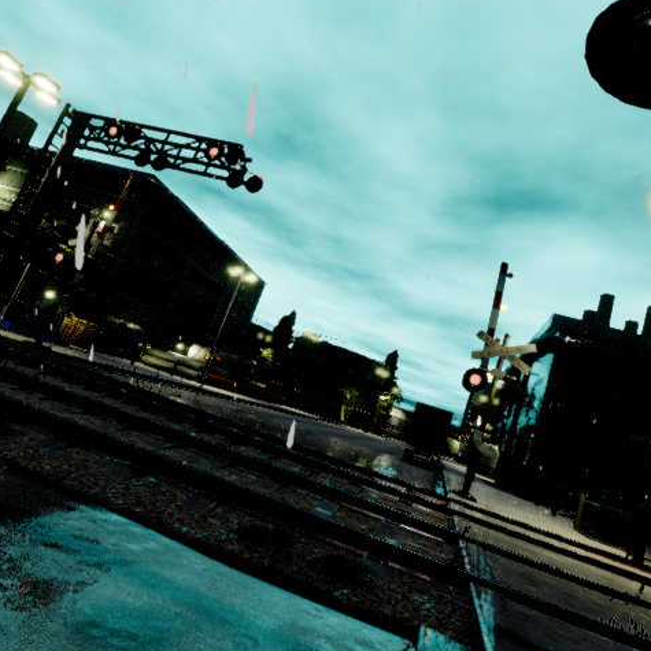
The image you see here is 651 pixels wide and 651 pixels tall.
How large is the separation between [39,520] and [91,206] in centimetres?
4166

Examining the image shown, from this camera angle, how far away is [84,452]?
5174 millimetres

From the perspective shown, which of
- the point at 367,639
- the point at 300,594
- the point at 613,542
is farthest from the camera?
the point at 613,542

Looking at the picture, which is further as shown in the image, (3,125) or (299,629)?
(3,125)

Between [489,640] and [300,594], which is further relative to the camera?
[300,594]

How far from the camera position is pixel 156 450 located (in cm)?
664

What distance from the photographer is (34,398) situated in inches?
302

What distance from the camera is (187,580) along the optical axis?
311 centimetres

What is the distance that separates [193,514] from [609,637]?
13.1 feet

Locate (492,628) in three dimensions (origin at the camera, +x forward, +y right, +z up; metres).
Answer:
(3.04, 1.23, -2.21)

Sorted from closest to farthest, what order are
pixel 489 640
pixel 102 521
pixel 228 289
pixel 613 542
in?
pixel 489 640 < pixel 102 521 < pixel 613 542 < pixel 228 289

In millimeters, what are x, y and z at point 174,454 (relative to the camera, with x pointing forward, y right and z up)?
(6732, -2196, -1924)

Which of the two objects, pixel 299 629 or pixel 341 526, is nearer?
pixel 299 629

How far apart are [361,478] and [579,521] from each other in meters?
10.4

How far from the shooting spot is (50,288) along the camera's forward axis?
32.9 metres

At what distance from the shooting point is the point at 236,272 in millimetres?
38106

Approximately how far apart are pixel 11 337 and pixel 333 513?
56.1 ft

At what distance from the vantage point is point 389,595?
11.9 ft

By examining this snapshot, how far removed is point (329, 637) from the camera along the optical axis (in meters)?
2.86

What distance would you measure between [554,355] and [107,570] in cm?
2607

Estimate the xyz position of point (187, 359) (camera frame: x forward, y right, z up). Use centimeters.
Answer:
(4225, -1260, -326)

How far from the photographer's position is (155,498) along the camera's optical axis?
4446 mm

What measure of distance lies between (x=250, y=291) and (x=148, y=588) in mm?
56770
